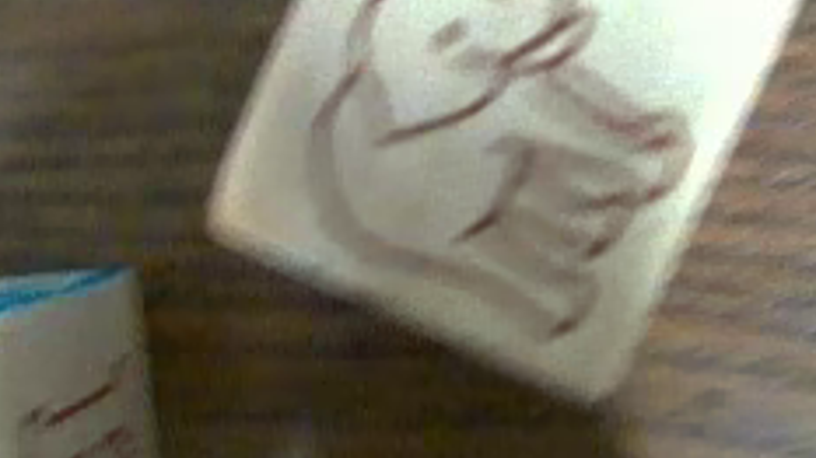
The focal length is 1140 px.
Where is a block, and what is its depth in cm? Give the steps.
Position in the image: (530, 43)
Endpoints: (291, 6), (710, 192)
Apparent size = √((710 - 291)² + (192 - 6)²) = 458 px
Physical size ≈ 3.0 cm
Depth = focal length · physical size / apparent size = 1140 · 3.0 / 458 = 7.5 cm
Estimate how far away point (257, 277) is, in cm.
11.0
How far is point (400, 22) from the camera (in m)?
0.07
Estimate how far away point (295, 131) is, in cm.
7.7
